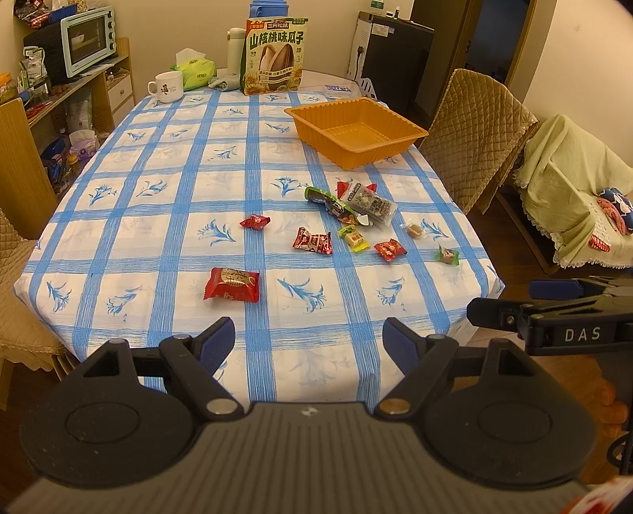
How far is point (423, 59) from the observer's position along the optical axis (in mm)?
1080

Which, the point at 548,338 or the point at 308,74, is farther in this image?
the point at 308,74

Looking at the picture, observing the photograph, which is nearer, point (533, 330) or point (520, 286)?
point (533, 330)

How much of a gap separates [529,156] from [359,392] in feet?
7.045

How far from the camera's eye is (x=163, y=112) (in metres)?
0.693

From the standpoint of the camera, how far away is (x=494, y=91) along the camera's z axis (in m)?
0.786

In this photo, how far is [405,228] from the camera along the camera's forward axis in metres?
0.483

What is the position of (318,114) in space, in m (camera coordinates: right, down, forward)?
(0.024, -0.320, 0.646)

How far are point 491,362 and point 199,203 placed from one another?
1.536 ft

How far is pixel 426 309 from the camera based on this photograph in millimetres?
379

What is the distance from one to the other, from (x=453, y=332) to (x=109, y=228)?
0.557 meters

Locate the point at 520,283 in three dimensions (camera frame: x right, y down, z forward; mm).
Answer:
(1294, 207, 1453)

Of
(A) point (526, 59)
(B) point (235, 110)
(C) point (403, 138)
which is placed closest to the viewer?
(C) point (403, 138)

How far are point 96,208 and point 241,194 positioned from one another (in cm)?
27.3

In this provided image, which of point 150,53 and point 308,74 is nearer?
point 308,74

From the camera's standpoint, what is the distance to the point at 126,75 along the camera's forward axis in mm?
1177

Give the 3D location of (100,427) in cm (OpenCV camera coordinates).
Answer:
(-4.5, 3.9, 4.3)

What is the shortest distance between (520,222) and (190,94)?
7.310 ft

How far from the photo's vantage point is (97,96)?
1.021 m

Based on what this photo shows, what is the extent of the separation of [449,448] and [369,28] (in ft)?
4.647

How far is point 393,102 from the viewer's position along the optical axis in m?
1.242

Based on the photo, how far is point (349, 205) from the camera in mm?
460

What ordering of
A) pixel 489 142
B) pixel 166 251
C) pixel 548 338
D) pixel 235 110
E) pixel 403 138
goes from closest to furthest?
pixel 548 338, pixel 166 251, pixel 403 138, pixel 235 110, pixel 489 142
